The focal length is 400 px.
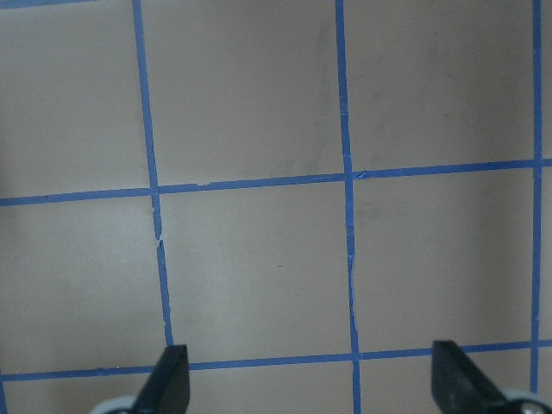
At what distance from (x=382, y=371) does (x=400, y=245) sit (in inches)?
6.75

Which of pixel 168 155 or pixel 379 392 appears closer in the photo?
pixel 168 155

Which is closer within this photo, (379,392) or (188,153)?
(188,153)

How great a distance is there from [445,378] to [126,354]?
49.0 centimetres

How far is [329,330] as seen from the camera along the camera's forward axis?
52.5cm

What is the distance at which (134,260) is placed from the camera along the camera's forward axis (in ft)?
1.684

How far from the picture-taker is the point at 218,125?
1.617 feet

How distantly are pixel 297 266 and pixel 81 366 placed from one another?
0.317 metres

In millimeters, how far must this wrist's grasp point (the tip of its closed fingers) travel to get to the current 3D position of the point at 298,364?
399

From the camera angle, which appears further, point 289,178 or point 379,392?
point 379,392

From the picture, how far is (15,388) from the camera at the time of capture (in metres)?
0.535

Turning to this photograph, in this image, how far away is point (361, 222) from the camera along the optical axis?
1.664ft

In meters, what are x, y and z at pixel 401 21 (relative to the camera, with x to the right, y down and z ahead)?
(0.148, -0.223, 0.477)

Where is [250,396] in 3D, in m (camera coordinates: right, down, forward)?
(-0.036, 0.252, 0.536)

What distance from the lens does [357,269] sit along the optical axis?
515mm

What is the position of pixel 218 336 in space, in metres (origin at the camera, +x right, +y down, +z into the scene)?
(-0.077, 0.169, 0.526)

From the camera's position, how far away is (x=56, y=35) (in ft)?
1.574

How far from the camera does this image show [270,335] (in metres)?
0.526

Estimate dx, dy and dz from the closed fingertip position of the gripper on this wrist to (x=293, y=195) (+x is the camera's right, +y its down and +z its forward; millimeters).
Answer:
(9, -74, 343)

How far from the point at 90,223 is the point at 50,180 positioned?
7.3cm

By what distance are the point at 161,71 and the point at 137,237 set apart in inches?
8.21

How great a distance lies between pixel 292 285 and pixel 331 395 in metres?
0.160

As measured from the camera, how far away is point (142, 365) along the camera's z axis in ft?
1.741

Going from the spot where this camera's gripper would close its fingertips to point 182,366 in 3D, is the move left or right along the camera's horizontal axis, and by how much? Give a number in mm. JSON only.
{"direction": "left", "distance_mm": 45}

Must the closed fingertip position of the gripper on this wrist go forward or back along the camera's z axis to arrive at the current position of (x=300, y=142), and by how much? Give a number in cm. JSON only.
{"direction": "forward", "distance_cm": 33.5}
